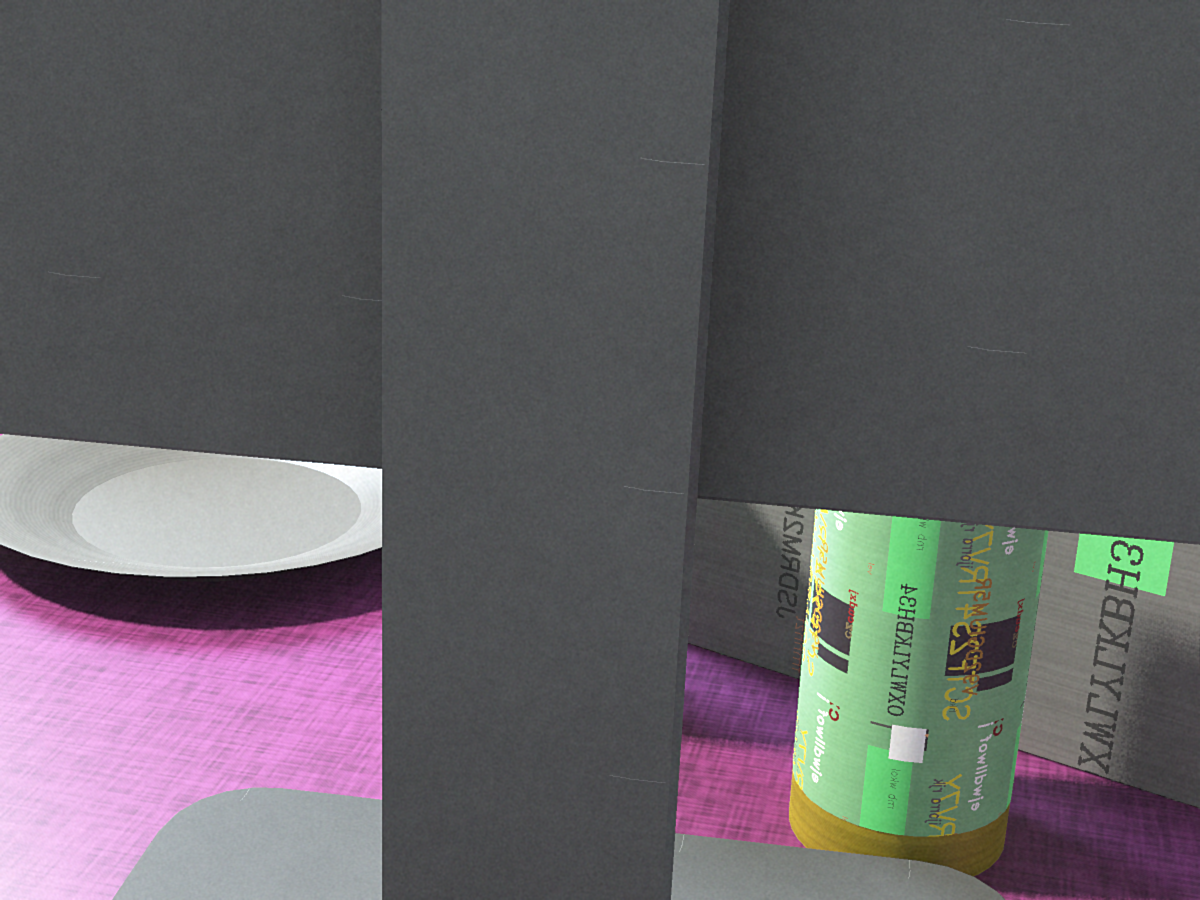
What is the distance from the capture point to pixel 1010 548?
1.459ft

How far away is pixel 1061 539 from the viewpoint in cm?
51.6

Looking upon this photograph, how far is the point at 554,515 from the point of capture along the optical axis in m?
0.32

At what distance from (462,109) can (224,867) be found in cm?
23.1

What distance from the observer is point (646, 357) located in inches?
12.27

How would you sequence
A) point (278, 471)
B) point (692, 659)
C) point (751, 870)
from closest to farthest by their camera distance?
point (751, 870) < point (692, 659) < point (278, 471)

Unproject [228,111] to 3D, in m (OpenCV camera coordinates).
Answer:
(-0.068, -0.062, 0.335)

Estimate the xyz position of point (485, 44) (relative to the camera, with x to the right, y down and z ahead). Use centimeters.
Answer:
(-1.9, -6.6, 29.7)

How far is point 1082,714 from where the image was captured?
1.730 ft

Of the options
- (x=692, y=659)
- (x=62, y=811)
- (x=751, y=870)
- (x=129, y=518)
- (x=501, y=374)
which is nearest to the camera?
(x=501, y=374)

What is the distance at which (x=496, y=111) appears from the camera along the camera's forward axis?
0.986ft

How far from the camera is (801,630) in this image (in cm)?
57.3

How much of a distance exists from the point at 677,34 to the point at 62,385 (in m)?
0.15

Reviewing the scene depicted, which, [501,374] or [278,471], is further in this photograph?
[278,471]

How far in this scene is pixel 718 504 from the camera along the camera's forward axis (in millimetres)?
577

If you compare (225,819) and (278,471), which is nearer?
(225,819)

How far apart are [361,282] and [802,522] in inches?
9.84

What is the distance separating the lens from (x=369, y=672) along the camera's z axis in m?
0.57

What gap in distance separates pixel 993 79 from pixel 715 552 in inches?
11.34

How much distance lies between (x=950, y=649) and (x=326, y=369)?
0.603 ft

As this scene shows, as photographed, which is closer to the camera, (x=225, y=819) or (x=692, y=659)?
(x=225, y=819)

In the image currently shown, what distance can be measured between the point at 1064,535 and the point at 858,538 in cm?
9.4

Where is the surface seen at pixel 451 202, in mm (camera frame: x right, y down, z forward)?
(-25, -42, 307)
